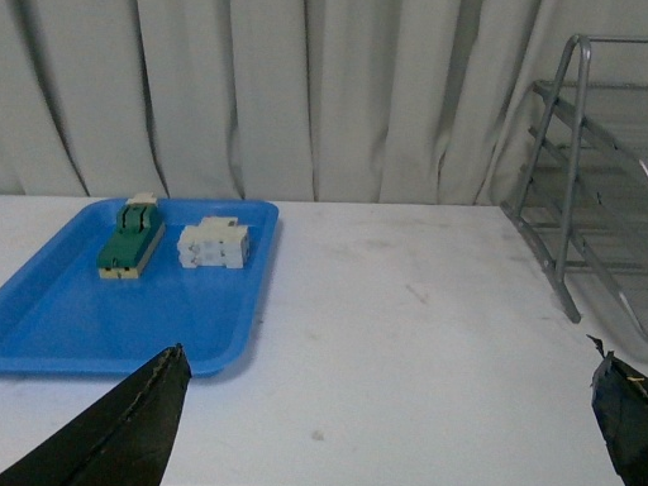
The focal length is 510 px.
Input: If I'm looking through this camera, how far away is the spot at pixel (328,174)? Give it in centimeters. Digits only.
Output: 72.5
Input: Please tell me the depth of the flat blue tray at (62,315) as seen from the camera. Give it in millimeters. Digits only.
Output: 530
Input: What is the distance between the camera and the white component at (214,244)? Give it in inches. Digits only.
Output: 23.1
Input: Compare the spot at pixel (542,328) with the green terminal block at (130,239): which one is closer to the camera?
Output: spot at pixel (542,328)
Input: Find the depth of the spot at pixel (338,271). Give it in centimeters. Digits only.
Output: 60.1
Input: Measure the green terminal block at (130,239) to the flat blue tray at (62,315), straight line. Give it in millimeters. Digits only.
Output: 118
